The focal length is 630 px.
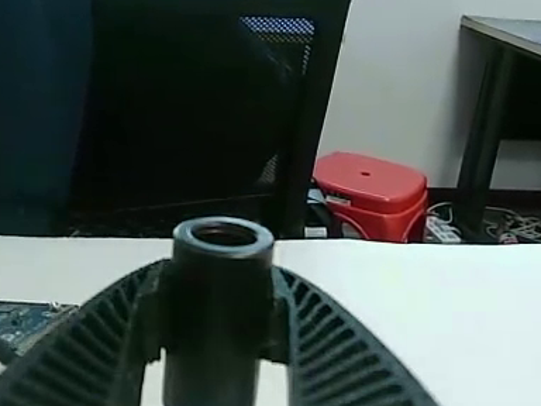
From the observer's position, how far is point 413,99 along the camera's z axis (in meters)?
2.628

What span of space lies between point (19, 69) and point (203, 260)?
1.808 feet

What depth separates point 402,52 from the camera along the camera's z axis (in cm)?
255.4

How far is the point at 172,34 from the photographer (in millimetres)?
662

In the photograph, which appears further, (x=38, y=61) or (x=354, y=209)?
(x=354, y=209)

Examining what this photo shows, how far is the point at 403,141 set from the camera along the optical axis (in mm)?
2697

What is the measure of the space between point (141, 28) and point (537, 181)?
2299 millimetres

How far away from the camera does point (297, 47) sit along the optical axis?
73.6 cm

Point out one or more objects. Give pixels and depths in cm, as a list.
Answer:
- upright black sleeve [217, 333]: 12.7 cm

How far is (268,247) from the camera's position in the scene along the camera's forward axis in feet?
0.426

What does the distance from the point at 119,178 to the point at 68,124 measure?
130 mm

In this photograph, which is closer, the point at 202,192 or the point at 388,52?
the point at 202,192

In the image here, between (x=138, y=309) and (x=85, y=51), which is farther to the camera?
(x=85, y=51)

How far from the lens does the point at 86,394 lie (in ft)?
0.304

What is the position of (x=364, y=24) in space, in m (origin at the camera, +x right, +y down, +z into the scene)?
(0.372, -0.708, 2.518)

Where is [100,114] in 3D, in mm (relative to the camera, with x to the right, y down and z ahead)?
(-187, -97, 690)

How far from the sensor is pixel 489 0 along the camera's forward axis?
2532 mm

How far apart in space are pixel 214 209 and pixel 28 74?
329mm
